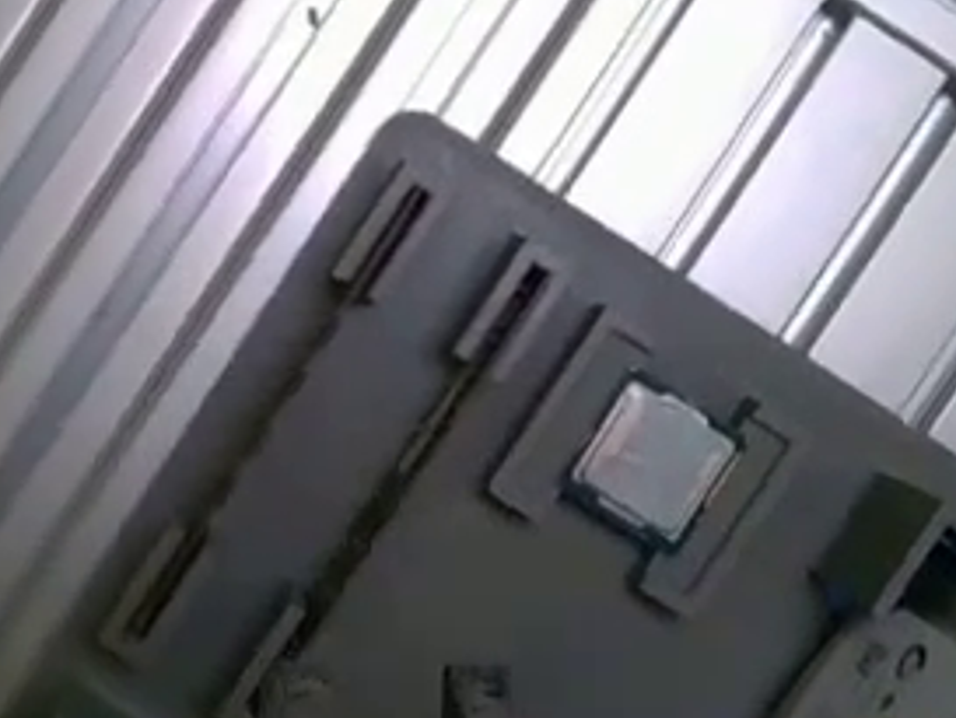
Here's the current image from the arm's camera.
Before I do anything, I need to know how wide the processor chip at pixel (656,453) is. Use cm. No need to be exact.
I'd say 3 cm.
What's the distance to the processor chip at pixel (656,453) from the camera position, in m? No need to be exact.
Maybe 0.35 m.
